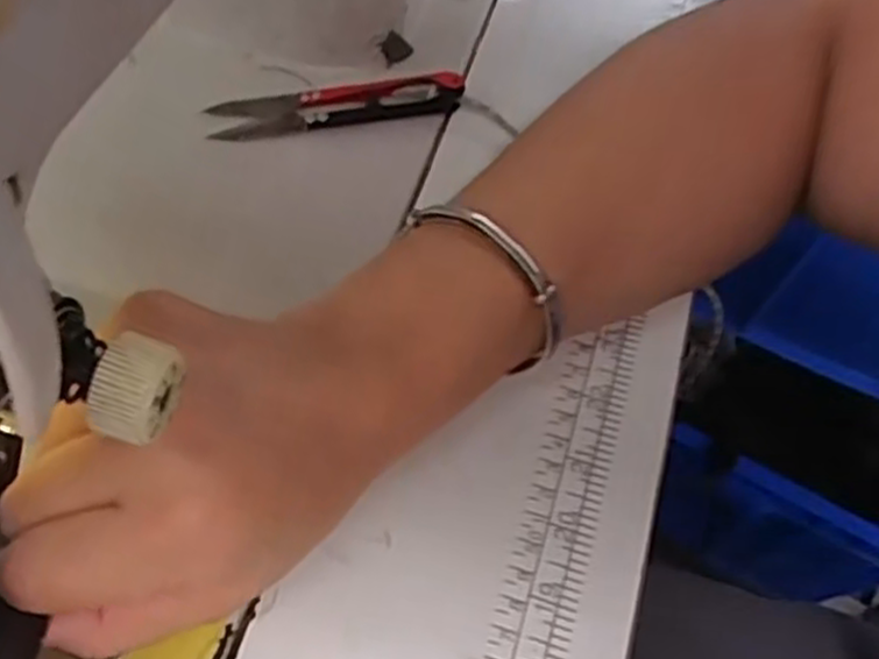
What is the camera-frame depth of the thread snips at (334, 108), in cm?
37.4
